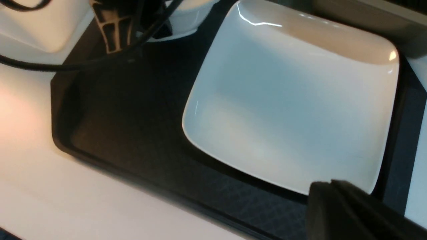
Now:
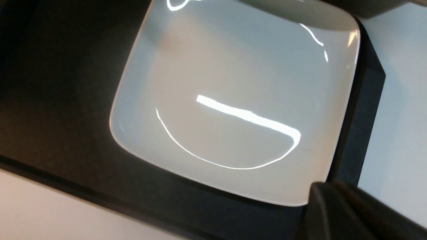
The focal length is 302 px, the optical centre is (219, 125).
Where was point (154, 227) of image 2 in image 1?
[215, 216]
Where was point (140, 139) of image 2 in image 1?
[207, 138]
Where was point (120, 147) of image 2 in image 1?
[190, 143]
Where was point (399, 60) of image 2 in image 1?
out of view
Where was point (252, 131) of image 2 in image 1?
[305, 137]
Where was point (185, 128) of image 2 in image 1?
[246, 131]
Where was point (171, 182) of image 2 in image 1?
[232, 177]
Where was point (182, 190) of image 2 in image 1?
[242, 185]
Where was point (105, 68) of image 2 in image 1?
[180, 80]
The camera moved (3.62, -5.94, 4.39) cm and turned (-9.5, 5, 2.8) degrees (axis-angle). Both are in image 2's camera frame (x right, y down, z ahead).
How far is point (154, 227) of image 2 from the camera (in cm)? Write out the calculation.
In image 1: (215, 216)
Lens distortion: small
Without the rotation = (215, 216) rotated by (9.5, -5, -2.8) degrees = (192, 164)
Parallax in y = 164 − 227 = -63 px
Pixels from centre = 164 − 125 = 39 px
Depth = (focal length × move down − pixels from centre × move ahead) ÷ parallax = (302 × (-5.94) − 39 × 4.39) ÷ (-63) = (-1793.88 − 171.21) ÷ (-63) = -1965.09 ÷ (-63) = 31.2 cm
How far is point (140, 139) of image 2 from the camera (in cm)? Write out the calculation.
In image 1: (207, 138)
Lens distortion: small
Without the rotation = (207, 138) rotated by (9.5, -5, -2.8) degrees = (180, 89)
Parallax in y = 89 − 139 = -50 px
Pixels from centre = 89 − 125 = -36 px
Depth = (focal length × move down − pixels from centre × move ahead) ÷ parallax = (302 × (-5.94) − (-36) × 4.39) ÷ (-50) = (-1793.88 − (-158.04)) ÷ (-50) = -1635.84 ÷ (-50) = 32.7 cm
